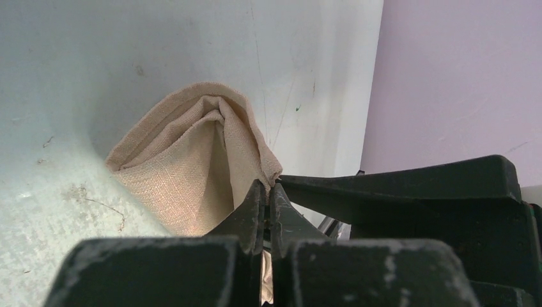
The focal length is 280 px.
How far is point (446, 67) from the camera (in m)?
0.561
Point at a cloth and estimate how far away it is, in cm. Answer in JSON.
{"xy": [188, 159], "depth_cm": 16.1}
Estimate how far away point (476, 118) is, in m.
0.567
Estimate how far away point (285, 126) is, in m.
0.308
